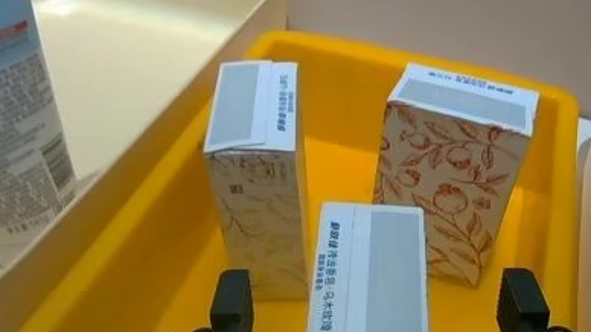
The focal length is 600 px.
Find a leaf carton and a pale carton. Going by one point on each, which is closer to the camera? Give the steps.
Leaf carton: pixel (459, 171), depth ≈ 26.0 cm
Pale carton: pixel (255, 177), depth ≈ 22.9 cm
Comparison: 22.9 < 26.0
Closer: pale carton
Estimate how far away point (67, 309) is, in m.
0.207
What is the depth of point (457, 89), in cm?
25.8
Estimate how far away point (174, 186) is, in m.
0.261
